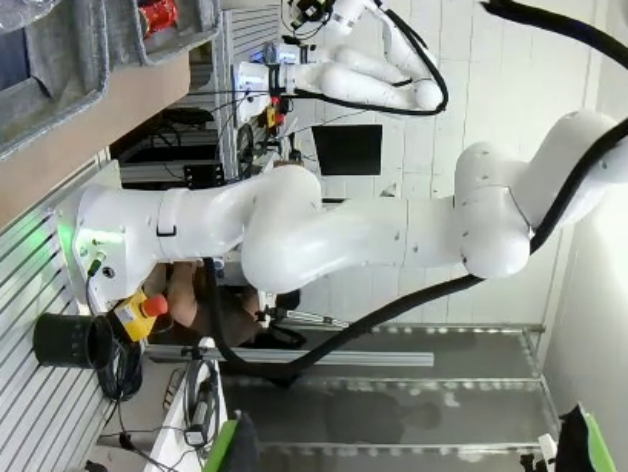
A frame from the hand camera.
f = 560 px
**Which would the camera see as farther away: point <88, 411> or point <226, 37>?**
point <226, 37>

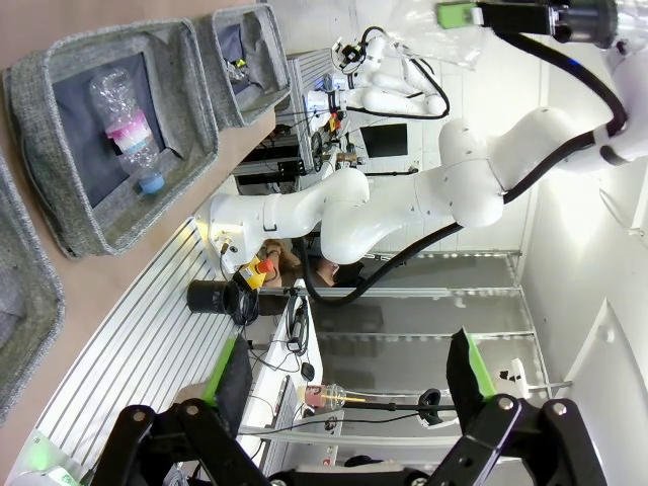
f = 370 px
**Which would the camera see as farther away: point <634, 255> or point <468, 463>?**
point <634, 255>

